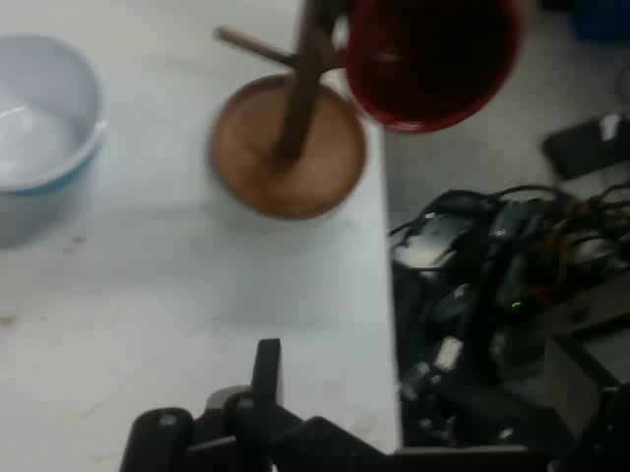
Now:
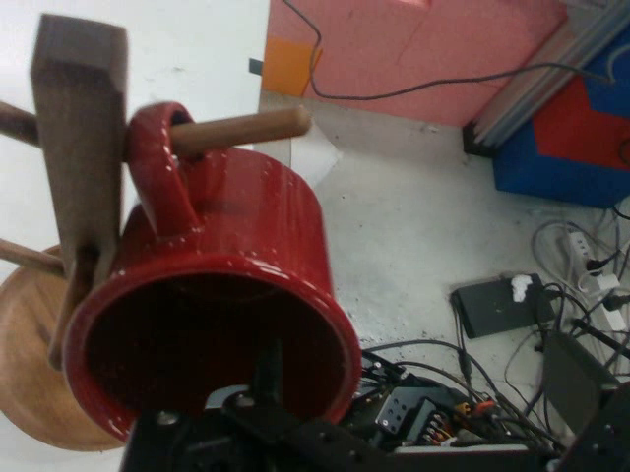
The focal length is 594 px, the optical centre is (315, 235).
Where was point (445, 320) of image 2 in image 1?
[539, 168]
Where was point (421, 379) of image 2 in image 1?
[526, 201]
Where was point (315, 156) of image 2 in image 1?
hidden
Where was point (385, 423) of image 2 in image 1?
[498, 233]
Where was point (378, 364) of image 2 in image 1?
[484, 201]
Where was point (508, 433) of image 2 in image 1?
[611, 221]
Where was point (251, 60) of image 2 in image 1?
out of view
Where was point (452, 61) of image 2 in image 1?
out of view
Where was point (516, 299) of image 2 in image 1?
[604, 138]
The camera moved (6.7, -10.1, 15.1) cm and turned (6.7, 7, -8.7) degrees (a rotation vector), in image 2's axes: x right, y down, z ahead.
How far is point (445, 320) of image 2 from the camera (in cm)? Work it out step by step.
Match in image 1: (539, 168)
Lens distortion: small
Corrected for the turn = (539, 168) rotated by (-6.7, -7, 8.7) degrees = (461, 267)
Parallax in y = 267 - 320 = -53 px
Pixels from centre = 267 - 235 = 32 px
Depth = (focal length * move down - pixels from centre * move ahead) / parallax = (594 * (-10.1) - 32 * 15.1) / (-53) = (-5999.4 - 483.2) / (-53) = -6482.6 / (-53) = 122.3 cm
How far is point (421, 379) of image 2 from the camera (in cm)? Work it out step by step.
Match in image 1: (526, 201)
Lens distortion: small
Corrected for the turn = (526, 201) rotated by (-6.7, -7, 8.7) degrees = (445, 296)
Parallax in y = 296 - 379 = -83 px
Pixels from centre = 296 - 235 = 61 px
Depth = (focal length * move down - pixels from centre * move ahead) / parallax = (594 * (-10.1) - 61 * 15.1) / (-83) = (-5999.4 - 921.1) / (-83) = -6920.5 / (-83) = 83.4 cm
